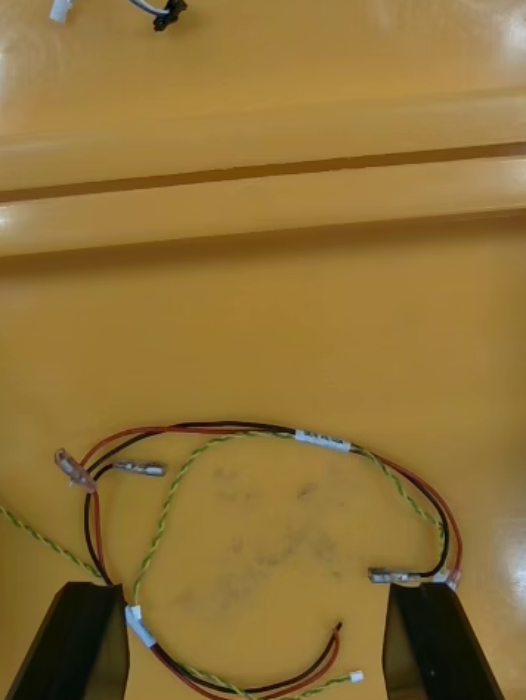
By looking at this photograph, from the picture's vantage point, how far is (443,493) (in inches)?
10.25

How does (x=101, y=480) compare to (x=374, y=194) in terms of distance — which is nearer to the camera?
(x=374, y=194)

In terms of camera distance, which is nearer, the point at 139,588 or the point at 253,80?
the point at 253,80

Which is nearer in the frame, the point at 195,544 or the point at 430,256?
the point at 430,256

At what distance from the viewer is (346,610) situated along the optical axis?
27.2cm

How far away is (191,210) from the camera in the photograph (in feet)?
0.535

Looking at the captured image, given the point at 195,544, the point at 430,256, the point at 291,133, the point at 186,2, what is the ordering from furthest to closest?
the point at 195,544 → the point at 430,256 → the point at 186,2 → the point at 291,133

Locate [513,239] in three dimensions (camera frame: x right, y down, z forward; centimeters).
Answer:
(10.2, -4.5, 23.5)

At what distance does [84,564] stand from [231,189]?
18.5cm

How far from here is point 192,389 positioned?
0.244 meters

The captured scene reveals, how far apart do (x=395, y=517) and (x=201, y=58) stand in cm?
20.7

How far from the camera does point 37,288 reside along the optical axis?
0.762 feet

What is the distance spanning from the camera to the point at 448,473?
25.8 centimetres

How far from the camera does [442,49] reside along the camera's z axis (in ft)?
0.708

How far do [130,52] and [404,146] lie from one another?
116 mm

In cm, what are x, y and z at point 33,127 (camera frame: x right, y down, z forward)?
(-8.8, -8.5, 21.7)

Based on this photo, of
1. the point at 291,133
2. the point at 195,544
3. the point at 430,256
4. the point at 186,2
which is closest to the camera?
the point at 291,133

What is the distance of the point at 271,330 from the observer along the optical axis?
240 mm

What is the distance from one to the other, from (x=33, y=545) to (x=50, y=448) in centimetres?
4.7

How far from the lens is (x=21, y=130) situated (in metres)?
0.217

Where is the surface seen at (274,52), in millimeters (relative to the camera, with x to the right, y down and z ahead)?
(4, -112, 213)

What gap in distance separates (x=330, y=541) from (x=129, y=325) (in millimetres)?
129

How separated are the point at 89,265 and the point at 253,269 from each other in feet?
0.215
